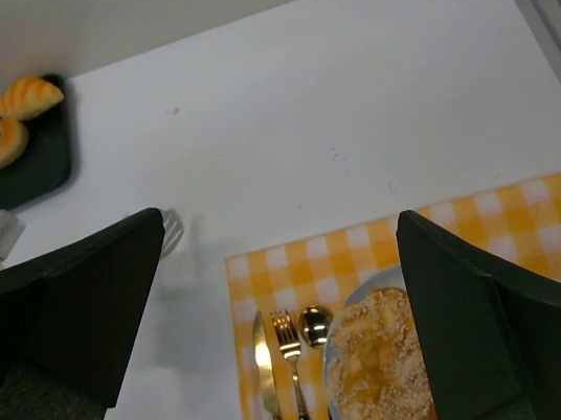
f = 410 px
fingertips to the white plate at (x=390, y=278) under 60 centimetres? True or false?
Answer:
true
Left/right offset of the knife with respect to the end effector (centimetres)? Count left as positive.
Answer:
+3.1
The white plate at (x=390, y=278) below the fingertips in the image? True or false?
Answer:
true
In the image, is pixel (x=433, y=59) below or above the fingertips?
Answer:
above
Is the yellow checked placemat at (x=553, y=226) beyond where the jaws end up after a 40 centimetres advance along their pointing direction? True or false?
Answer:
false
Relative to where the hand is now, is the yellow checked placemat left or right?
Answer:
right
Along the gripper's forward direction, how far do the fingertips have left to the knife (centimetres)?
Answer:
5.4
